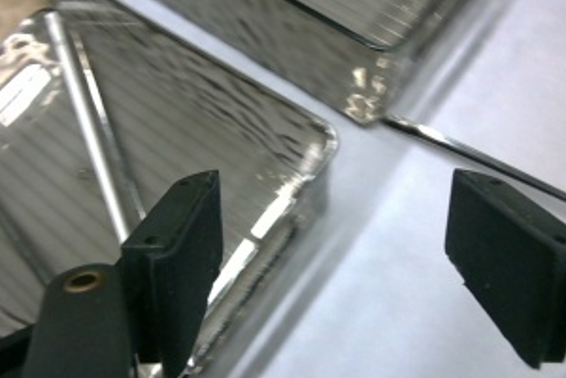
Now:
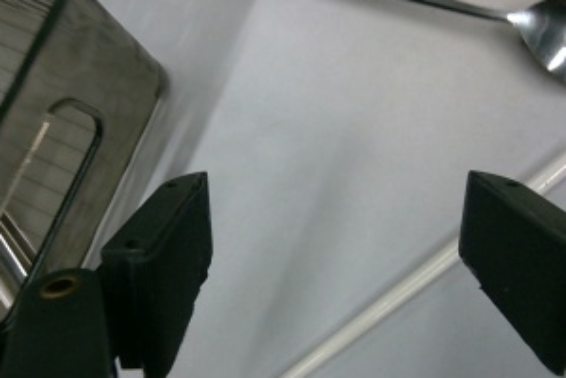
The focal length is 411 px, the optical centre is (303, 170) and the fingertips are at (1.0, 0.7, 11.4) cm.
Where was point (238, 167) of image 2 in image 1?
[373, 286]
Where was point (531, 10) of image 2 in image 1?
out of view
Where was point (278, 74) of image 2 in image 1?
[416, 218]
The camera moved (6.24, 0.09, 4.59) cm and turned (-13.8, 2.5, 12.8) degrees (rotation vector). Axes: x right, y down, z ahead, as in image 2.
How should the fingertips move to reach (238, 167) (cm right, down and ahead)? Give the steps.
Match in image 1: (373, 286)
Lens distortion: small
Corrected for the turn = (373, 286) rotated by (13.8, -2.5, -12.8) degrees = (365, 169)
Parallax in x = 365 - 238 = 127 px
Pixels from centre = 365 - 303 = 62 px
Depth = (focal length * move right - pixels from centre * move ahead) / parallax = (411 * 6.24 - 62 * 4.59) / 127 = (2564.64 - 284.58) / 127 = 2280.06 / 127 = 18.0 cm
Right of the camera = (x - centre x) * depth / focal length = (238 - 303) * 18.0 / 411 = -2.8 cm
Down from the camera = (y - centre y) * depth / focal length = (167 - 170) * 18.0 / 411 = -0.1 cm
Offset = (right, down, depth) - fingertips = (-2.8, -0.1, 18.0) - (1.0, 0.7, 11.4) = (-3.8, -0.8, 6.6) cm
Would the fingertips close on that exact spot? no
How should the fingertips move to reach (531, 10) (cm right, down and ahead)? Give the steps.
Match in image 1: out of view, so can't triangulate
Depth ≈ 16.8 cm
Right of the camera = (x - centre x) * depth / focal length = (531 - 303) * 16.8 / 411 = 9.3 cm
Down from the camera = (y - centre y) * depth / focal length = (10 - 170) * 16.8 / 411 = -6.5 cm
Offset = (right, down, depth) - fingertips = (9.3, -6.5, 16.8) - (1.0, 0.7, 11.4) = (8.3, -7.2, 5.4) cm
Would the fingertips close on that exact spot? no
